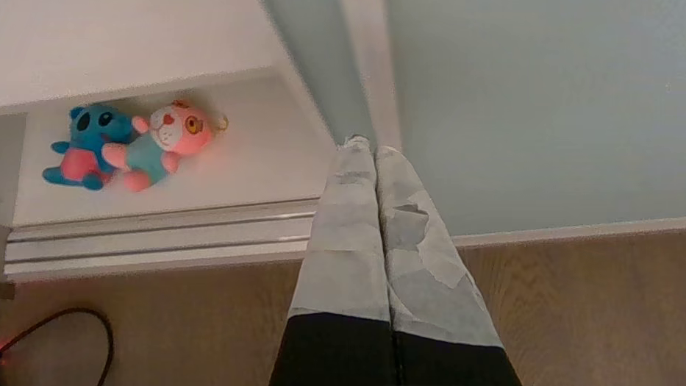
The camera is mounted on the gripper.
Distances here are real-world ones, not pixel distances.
the spot at pixel x=615, y=338 ↔ the spot at pixel x=554, y=340 distance - 10.5 centimeters.
dist the spot at pixel x=523, y=259 to the spot at pixel x=504, y=287 - 6.4 centimeters.
distance from camera to the spot at pixel x=504, y=287 - 88.0 centimeters.
